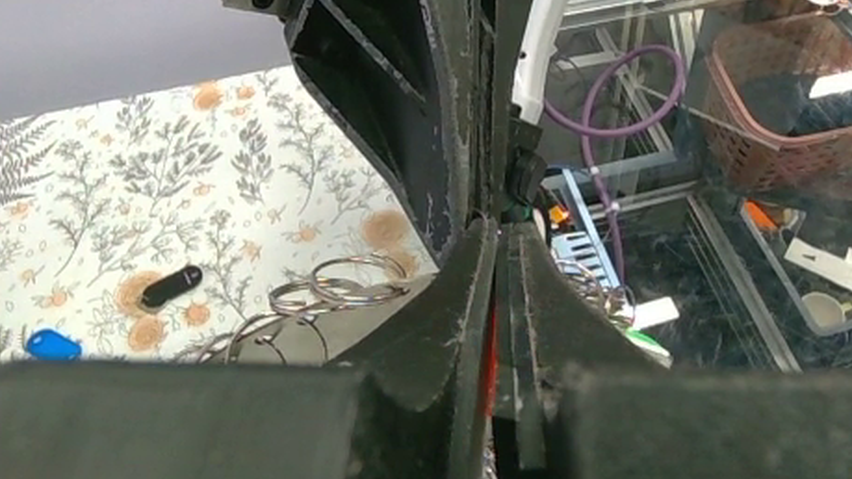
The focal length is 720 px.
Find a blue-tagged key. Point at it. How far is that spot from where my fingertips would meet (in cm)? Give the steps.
Where the fingertips would meet: at (493, 237), depth ≈ 14.9 cm
Blue-tagged key: at (47, 342), depth ≈ 54.6 cm
Forward = object depth − fingertip depth = 54.6 − 14.9 = 39.7 cm
Right of the fingertips ≈ -35.2 cm
Down from the fingertips ≈ 13.1 cm
Straight-line distance = √(forward² + right² + down²) = √(39.7² + (-35.2)² + 13.1²) = 54.7 cm
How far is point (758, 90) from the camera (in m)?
0.733
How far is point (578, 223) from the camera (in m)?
0.625
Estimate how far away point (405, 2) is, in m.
0.181
